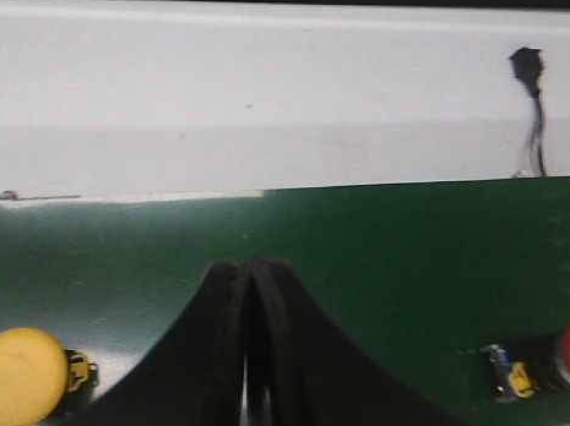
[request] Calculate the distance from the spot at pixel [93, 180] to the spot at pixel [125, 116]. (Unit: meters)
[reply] roughly 0.053 m
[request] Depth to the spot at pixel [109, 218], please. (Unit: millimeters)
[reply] The spot at pixel [109, 218] sits about 328 mm away.
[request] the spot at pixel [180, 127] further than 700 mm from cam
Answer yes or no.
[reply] no
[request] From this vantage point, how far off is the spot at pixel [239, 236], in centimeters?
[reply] I'd estimate 34.3 cm.
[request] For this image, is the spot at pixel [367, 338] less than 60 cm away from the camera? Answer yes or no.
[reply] yes
